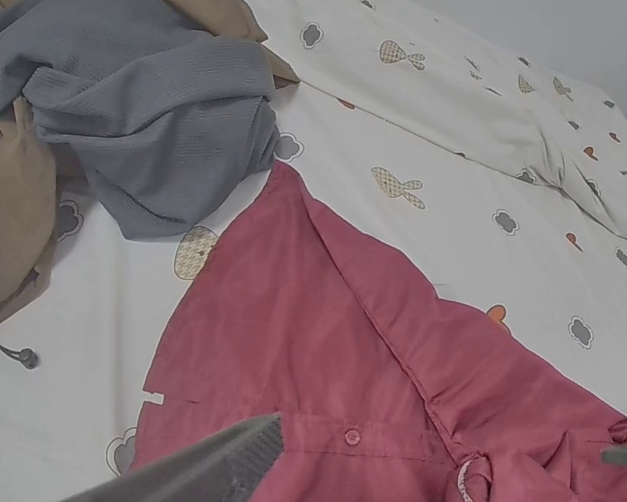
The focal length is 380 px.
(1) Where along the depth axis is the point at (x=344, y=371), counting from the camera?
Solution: 32.1 centimeters
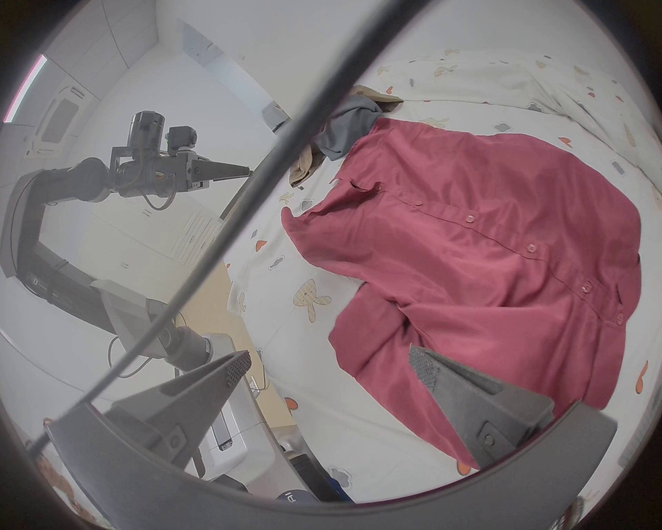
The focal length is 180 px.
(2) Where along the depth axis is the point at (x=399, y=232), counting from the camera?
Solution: 26.4 centimeters
